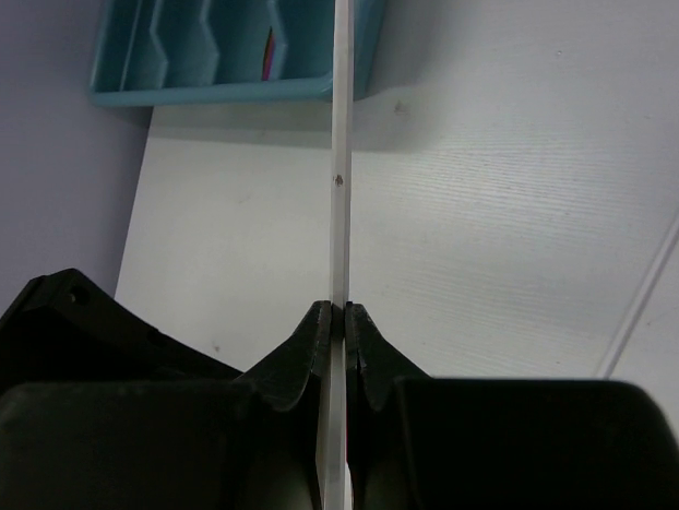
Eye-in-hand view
(1) What distance is the spot at (x=57, y=169) from the camera at (cm)? Tell me briefly.
Solution: I'd say 64.3 cm.
(2) What's the depth to the spot at (x=190, y=396) (cm)? Tell me briefly.
Solution: Maybe 3.3 cm.
(3) For the spot at (x=372, y=280) and the spot at (x=344, y=186), which is farther from the camera? Tell me briefly.
Solution: It would be the spot at (x=372, y=280).
(4) Estimate how far from the lens the spot at (x=648, y=283) is. Give it in cm. Tell me briefly.
Solution: Estimated at 28.2 cm.
(5) Work out how far the spot at (x=545, y=72) is from the camera's viewpoint. Give it in cm. Tell me briefly.
Solution: I'd estimate 33.7 cm.
(6) If you measured straight from the spot at (x=545, y=72) to the spot at (x=471, y=256) with a ruler, what would you get (cm)? Tell me briefly.
Solution: Straight line: 15.6 cm.
(7) Find the depth of the spot at (x=471, y=256). Give it in cm. Tell me briefly.
Solution: Estimated at 35.7 cm.
(8) Measure the straight-line distance from the spot at (x=190, y=396) to the spot at (x=648, y=283). Give it in cm. Tell me briefly.
Solution: The distance is about 33.0 cm.
